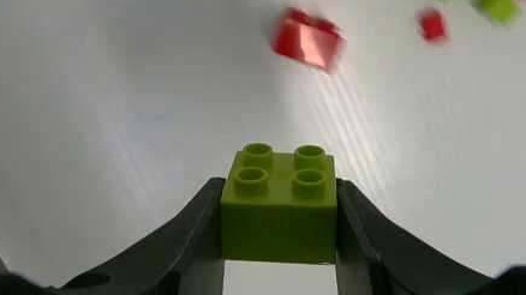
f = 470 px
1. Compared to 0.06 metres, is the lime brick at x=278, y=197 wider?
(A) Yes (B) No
(B) No
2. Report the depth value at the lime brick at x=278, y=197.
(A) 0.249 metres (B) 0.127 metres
(B) 0.127 metres
